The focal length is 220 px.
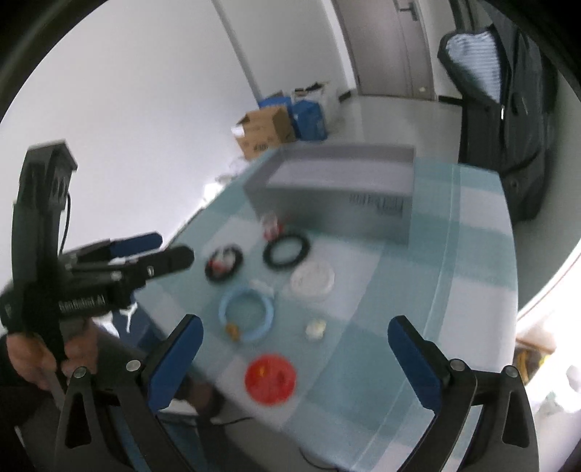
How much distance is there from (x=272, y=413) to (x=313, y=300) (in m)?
0.105

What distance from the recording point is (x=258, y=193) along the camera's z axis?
0.790 ft

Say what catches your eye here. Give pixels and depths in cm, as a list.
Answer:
- red disc (270, 378): 15.2 cm

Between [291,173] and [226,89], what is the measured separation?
3.488 feet

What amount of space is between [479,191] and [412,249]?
150 mm

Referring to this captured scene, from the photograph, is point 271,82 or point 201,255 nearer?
point 201,255

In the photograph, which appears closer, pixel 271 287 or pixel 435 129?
pixel 271 287

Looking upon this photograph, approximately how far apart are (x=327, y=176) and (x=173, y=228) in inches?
38.70

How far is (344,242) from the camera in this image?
22.9 centimetres

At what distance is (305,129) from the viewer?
3.872 ft

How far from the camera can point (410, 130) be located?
3.978ft

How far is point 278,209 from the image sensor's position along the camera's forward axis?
0.809ft

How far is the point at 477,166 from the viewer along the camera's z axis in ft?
0.981

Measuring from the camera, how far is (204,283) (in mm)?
248

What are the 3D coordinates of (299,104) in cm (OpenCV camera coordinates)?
(1.9, -89.2, 115.1)

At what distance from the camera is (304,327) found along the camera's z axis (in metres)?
0.181

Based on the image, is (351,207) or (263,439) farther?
(263,439)

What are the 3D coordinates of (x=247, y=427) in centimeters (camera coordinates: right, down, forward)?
(-13.9, 50.1, 48.5)
